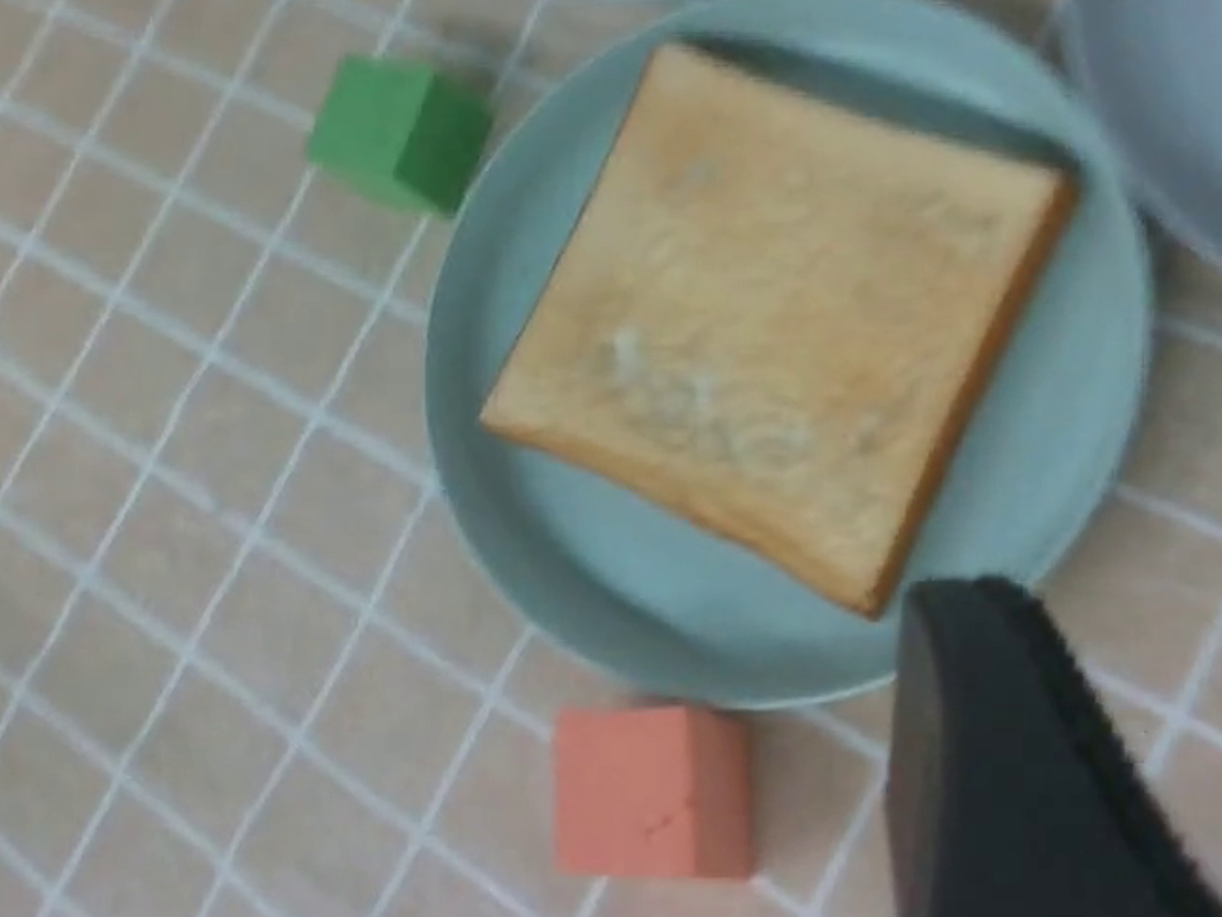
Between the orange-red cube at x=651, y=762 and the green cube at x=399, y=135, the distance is 18.8 centimetres.
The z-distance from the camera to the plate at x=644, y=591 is 43.5 centimetres.
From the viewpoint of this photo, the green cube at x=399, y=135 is 48.2 centimetres away.
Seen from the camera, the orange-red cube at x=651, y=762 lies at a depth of 38.5 centimetres.
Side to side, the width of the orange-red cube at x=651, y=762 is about 4.5 centimetres.
